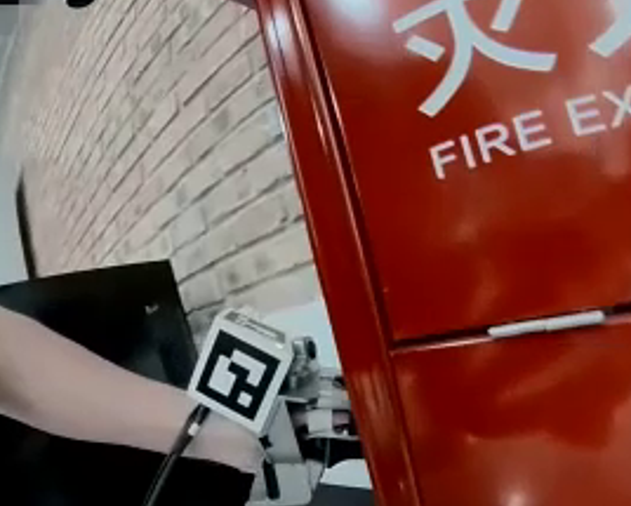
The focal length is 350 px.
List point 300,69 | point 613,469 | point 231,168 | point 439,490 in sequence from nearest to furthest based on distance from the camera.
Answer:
point 613,469 < point 439,490 < point 300,69 < point 231,168

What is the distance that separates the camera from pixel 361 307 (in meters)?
0.14

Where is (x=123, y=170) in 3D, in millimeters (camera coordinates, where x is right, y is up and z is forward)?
(-456, 214, 855)

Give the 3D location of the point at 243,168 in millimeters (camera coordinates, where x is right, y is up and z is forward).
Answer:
(-112, 134, 584)

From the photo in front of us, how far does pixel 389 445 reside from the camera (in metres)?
0.13

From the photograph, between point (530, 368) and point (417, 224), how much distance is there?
0.06m

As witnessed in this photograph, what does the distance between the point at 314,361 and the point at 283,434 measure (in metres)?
0.08

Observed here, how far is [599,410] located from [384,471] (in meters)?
0.09

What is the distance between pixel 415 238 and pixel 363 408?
0.07 meters

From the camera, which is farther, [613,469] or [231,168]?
[231,168]

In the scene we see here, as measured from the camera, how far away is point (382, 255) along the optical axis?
0.450 feet

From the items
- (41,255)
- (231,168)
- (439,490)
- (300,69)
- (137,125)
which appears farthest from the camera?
(41,255)

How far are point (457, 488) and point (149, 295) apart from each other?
554 mm

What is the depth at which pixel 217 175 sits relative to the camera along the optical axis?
62.5 cm

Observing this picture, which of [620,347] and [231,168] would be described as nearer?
[620,347]

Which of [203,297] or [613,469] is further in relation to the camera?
[203,297]

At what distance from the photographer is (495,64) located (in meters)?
0.11

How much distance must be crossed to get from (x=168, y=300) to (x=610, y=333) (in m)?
0.60

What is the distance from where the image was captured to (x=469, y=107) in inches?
4.52

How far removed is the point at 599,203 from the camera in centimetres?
9.0

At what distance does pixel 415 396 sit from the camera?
0.420 feet

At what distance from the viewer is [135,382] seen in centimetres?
29.2

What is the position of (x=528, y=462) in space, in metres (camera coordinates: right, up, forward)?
(0.078, -0.072, 0.099)
